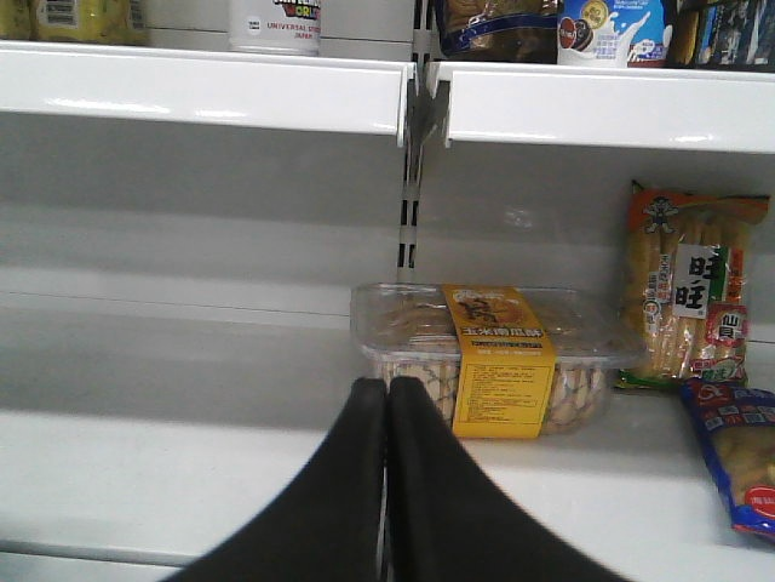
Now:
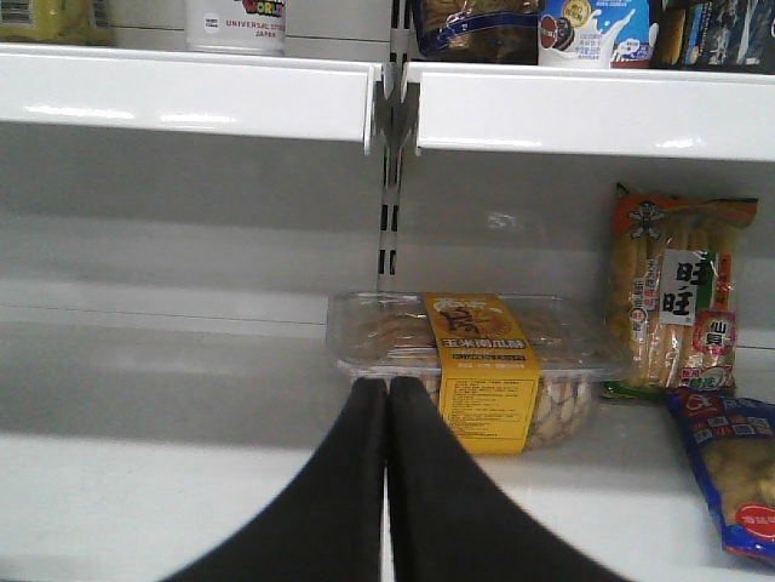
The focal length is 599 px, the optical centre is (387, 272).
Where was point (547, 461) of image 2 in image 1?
[562, 446]
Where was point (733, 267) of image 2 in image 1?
[745, 262]
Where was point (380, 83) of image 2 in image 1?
[412, 80]
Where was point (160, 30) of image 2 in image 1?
[196, 32]
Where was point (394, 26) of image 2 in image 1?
[416, 27]
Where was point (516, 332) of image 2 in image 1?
[533, 322]
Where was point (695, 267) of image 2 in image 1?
[708, 261]
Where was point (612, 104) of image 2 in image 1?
[628, 100]
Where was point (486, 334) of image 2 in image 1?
[504, 323]
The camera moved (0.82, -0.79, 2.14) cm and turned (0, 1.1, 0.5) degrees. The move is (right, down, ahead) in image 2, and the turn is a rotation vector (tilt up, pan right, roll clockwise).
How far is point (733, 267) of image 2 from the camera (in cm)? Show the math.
In image 1: (745, 262)
Lens distortion: small
Without the rotation = (745, 262) rotated by (0, -1.1, -0.5) degrees = (729, 259)
Disparity in y = 259 − 267 = -8 px, too small to triangulate
Depth ≈ 56.0 cm
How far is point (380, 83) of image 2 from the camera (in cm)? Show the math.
In image 1: (412, 80)
Lens distortion: small
Without the rotation = (412, 80) rotated by (0, -1.1, -0.5) degrees = (399, 80)
Disparity in x = 399 − 380 = 19 px
Pixels from centre = 399 − 387 = 12 px
Depth = (focal length × move right − pixels from centre × move ahead) / disparity = (599 × 0.82 − 12 × 2.14) / 19 = (491.18 − 25.68) / 19 = 465.5 / 19 = 24.5 cm
